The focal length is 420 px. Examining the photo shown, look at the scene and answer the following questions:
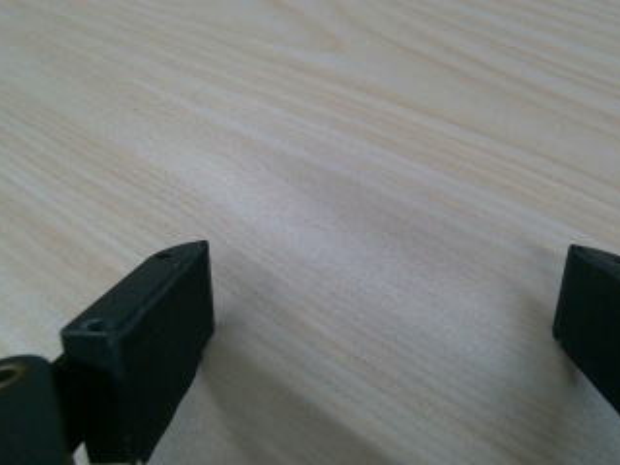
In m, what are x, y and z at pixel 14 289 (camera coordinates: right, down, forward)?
(-0.077, 0.015, 0.115)

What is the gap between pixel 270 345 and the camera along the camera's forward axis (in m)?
0.103

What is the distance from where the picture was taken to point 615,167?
0.119m

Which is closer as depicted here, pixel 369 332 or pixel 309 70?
pixel 369 332

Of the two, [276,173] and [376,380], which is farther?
[276,173]

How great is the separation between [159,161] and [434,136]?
3.35 inches

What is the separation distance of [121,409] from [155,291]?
18mm

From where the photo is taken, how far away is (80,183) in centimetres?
13.1

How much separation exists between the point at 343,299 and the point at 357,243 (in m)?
0.016

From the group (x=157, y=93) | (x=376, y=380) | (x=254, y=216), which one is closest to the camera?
(x=376, y=380)

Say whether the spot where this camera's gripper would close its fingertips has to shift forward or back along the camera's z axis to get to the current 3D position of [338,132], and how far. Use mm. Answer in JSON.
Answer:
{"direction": "forward", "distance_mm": 21}

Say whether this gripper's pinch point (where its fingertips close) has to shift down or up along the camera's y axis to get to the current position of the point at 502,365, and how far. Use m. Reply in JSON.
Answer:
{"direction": "down", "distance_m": 0.025}

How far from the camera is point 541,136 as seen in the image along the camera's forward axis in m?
0.126

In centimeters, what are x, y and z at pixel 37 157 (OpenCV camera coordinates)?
(-8.4, -2.3, 13.6)

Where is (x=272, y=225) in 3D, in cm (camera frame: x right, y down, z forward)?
(-1.0, -0.2, 11.9)

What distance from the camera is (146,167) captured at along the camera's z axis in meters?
0.131

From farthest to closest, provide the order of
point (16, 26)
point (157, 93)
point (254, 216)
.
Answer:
1. point (16, 26)
2. point (157, 93)
3. point (254, 216)

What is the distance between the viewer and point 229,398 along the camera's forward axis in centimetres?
9.8

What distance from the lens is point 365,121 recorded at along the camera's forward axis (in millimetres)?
134

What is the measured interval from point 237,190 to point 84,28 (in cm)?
10.1

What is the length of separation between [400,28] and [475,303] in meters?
0.108

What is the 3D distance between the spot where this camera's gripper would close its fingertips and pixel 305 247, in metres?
0.019

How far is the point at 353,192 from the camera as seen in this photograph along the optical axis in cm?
12.2

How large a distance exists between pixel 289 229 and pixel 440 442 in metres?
0.064

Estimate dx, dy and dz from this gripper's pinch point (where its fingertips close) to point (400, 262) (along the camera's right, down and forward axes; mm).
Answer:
(6, 1, -1)

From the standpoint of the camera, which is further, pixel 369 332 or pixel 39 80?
pixel 39 80

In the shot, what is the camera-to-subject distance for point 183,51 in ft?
0.511
